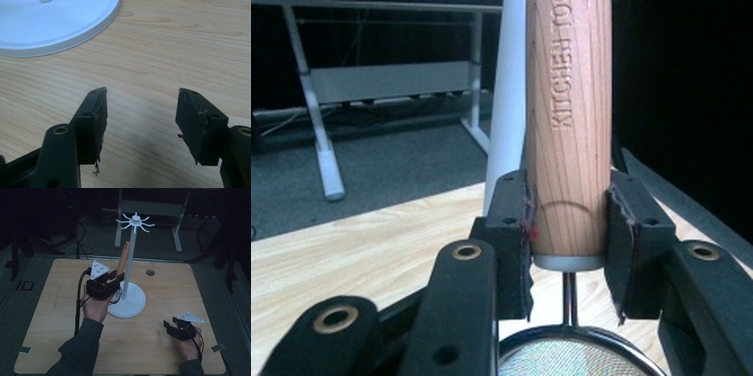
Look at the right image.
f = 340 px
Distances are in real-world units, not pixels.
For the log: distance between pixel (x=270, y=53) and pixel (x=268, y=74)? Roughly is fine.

Around 0.1 meters.

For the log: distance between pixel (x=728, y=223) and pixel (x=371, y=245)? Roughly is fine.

Around 1.5 meters.

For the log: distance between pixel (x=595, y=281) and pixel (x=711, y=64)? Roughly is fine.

Around 1.2 meters.

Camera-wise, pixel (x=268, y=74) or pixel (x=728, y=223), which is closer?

Pixel (x=728, y=223), by the look of it.

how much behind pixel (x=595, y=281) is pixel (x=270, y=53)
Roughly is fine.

The gap is 1.3 meters.

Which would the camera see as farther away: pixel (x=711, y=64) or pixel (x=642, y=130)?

Pixel (x=642, y=130), by depth.

